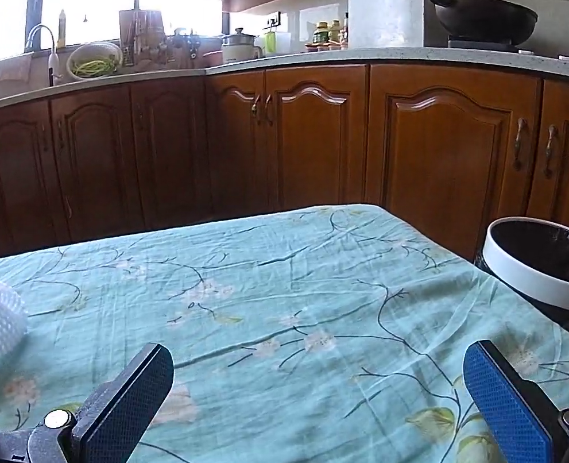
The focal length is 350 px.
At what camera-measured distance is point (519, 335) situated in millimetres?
242

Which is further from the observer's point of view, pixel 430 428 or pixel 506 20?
pixel 506 20

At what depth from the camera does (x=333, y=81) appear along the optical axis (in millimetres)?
946

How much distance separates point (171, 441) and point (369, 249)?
12.32 inches

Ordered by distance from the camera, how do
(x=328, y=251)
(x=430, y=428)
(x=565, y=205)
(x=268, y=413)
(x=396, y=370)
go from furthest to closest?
1. (x=565, y=205)
2. (x=328, y=251)
3. (x=396, y=370)
4. (x=268, y=413)
5. (x=430, y=428)

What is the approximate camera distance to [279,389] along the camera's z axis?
22.3 centimetres

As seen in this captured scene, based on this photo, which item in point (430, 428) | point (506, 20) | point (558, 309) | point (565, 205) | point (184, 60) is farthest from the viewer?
point (184, 60)

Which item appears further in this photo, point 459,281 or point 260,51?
point 260,51

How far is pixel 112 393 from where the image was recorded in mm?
78

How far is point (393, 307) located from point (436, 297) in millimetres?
48

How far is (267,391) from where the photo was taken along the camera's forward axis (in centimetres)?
22.3

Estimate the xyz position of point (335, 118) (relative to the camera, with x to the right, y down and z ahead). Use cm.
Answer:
(14.3, -32.8, 98.1)

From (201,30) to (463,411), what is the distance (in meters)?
2.25

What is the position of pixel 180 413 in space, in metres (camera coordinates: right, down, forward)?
(-0.070, 0.117, 0.201)

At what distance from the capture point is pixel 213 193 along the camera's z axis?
168.4 centimetres

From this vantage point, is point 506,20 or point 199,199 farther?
point 199,199

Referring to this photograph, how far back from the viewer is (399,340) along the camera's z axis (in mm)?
263

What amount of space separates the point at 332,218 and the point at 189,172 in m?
1.21

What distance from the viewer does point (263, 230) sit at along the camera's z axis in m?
0.48

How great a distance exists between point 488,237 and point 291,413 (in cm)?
30.5

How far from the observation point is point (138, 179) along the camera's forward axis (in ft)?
4.70

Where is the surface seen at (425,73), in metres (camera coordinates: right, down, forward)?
(0.321, -0.373, 0.725)

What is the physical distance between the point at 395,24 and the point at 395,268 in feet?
3.39
